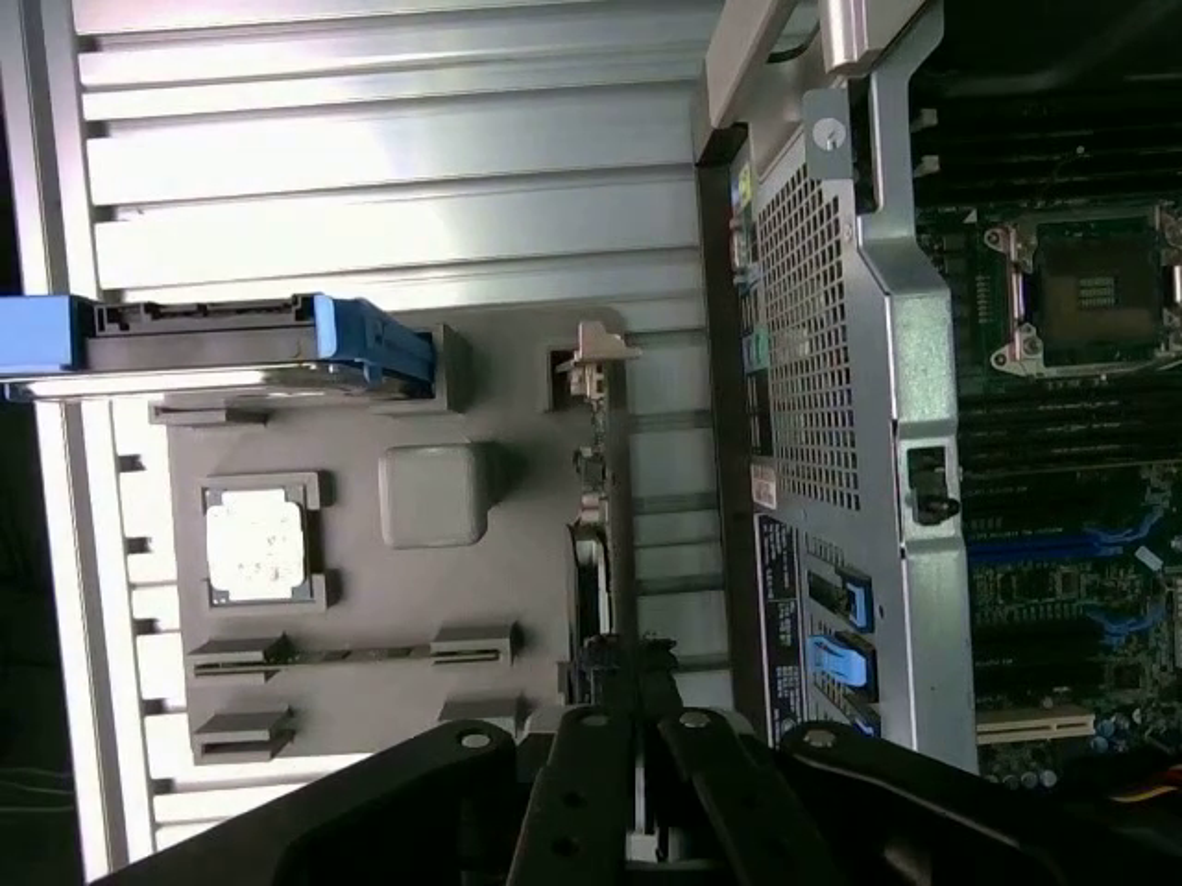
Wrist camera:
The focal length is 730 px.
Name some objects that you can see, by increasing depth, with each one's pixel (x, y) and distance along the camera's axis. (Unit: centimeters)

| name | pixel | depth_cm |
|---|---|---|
| gray square block | [431, 497] | 20.5 |
| silver computer case | [861, 473] | 20.6 |
| green computer motherboard | [1068, 329] | 33.1 |
| gray fixture board | [521, 573] | 34.7 |

